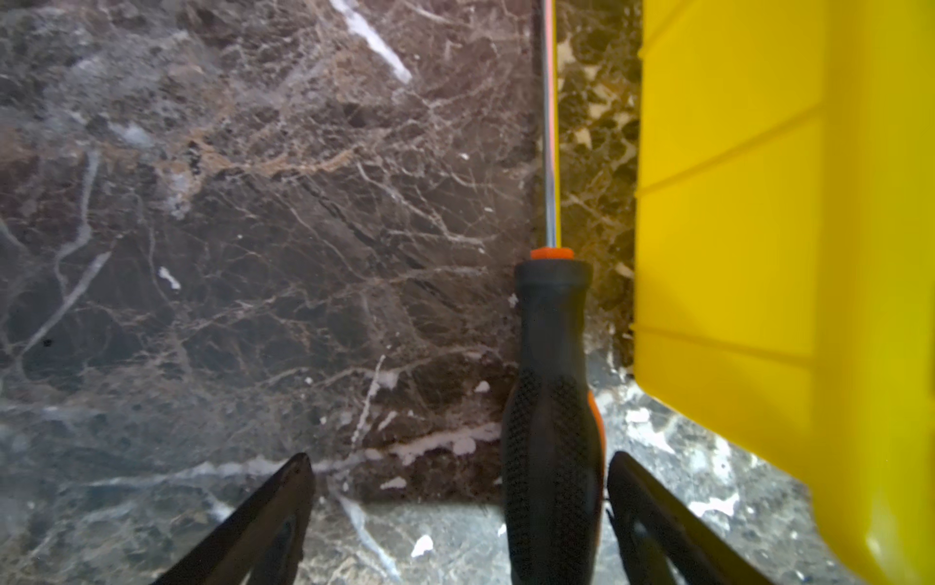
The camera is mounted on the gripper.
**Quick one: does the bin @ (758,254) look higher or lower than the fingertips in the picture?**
Higher

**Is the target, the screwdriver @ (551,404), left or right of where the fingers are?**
Right

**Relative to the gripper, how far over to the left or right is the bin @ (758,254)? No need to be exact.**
6 cm right

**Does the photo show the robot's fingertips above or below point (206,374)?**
Below

